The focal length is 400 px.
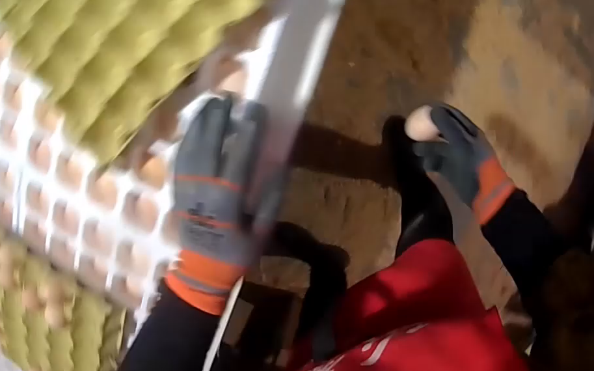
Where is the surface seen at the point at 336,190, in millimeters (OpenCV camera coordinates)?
(130, 19, 1314)

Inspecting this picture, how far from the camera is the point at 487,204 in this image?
421mm

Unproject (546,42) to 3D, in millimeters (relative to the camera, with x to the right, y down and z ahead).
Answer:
(849, -439, 1097)

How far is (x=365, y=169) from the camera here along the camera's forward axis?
1284 mm

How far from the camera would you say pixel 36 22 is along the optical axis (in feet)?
1.20

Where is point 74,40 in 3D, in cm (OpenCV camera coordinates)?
(-24.0, -14.8, 36.2)

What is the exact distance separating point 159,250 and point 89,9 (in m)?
0.28

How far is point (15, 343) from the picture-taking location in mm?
545

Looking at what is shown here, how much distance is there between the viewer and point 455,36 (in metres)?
1.15

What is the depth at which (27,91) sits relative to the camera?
17.39 inches

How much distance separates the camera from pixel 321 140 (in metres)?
1.27

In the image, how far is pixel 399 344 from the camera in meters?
0.30

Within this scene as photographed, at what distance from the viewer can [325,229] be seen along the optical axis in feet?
4.43

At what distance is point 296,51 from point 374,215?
97.5 cm

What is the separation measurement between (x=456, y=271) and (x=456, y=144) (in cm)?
29.5
